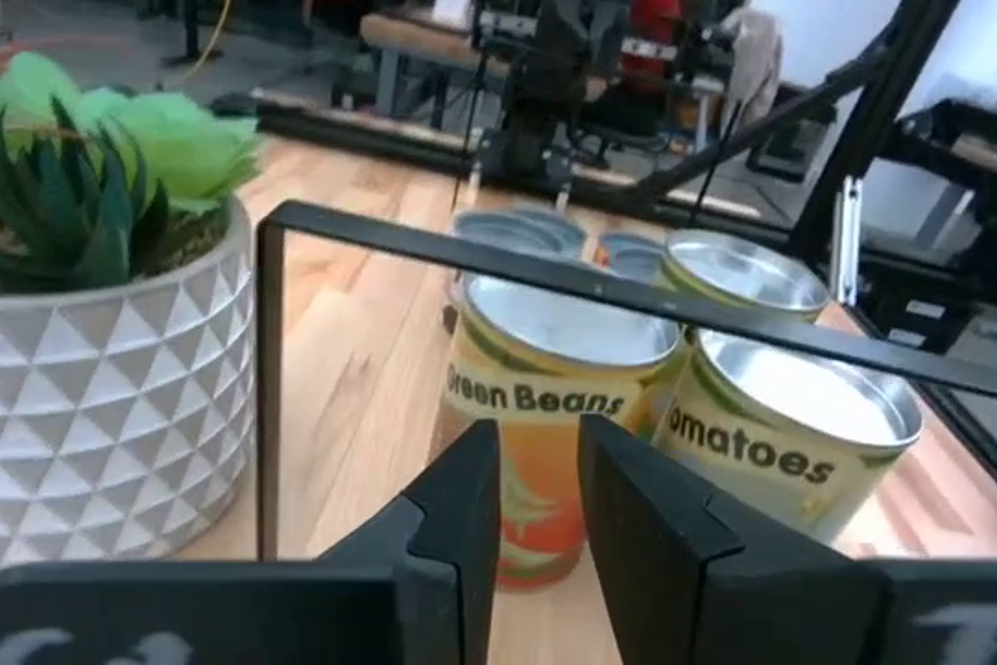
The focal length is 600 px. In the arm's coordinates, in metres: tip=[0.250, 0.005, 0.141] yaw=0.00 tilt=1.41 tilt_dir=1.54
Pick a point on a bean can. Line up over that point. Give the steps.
Bean can: at (536, 429)
Going straight down, the gripper lands: below the picture
Gap right in the picture ≈ 0.013 m
Gap up in the picture ≈ 0.051 m
Picture right, in the arm's axes = (cos(yaw), sin(yaw)) = (cos(0.00), sin(0.00)) = (1.000, 0.000)
Picture up, in the arm's axes = (-sin(yaw), cos(yaw)) = (0.000, 1.000)
Move = gap right × picture right + gap up × picture up = 0.013 × (1.000, 0.000) + 0.051 × (0.000, 1.000) = (0.013, 0.051) m
Target = tip + move = (0.250, 0.005) + (0.013, 0.051) = (0.263, 0.056) m
Distance to move = √(0.013² + 0.051²) = 0.053 m
Already lined up (within 0.02 m)? 0.053 ≥ 0.02, so no
